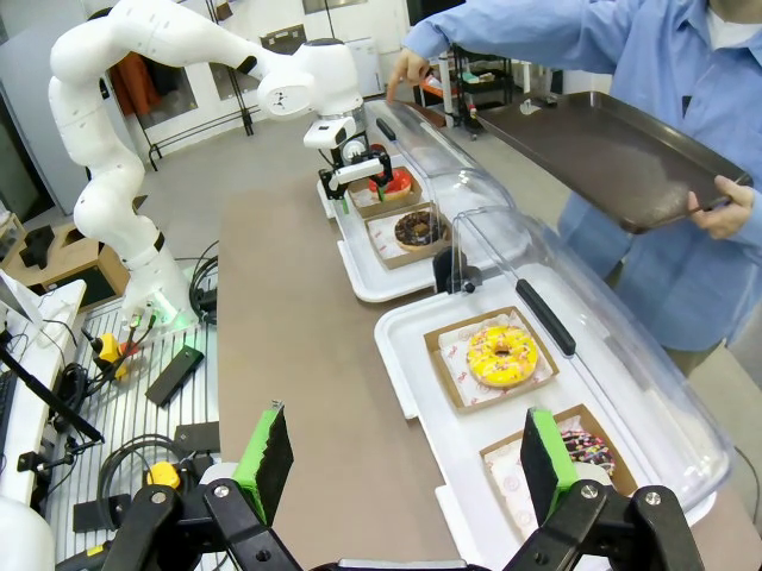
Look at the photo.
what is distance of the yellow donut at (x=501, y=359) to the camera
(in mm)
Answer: Roughly 539 mm
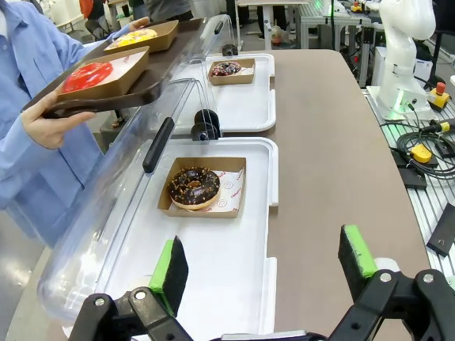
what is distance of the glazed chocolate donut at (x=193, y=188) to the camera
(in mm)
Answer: Roughly 498 mm
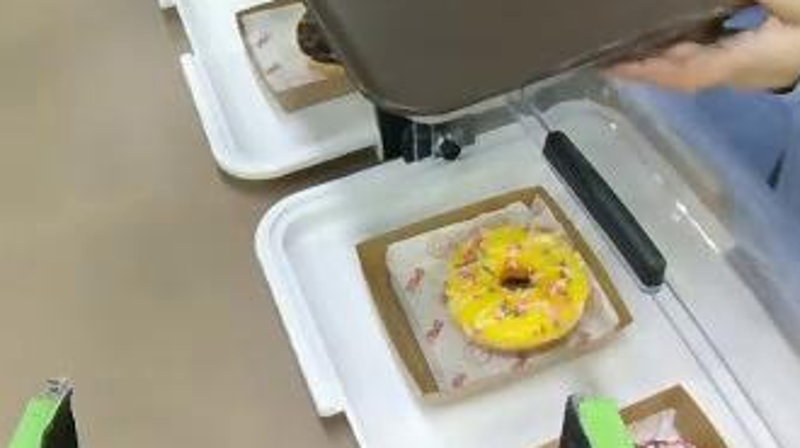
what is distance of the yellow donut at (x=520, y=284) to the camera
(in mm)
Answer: Roughly 551 mm
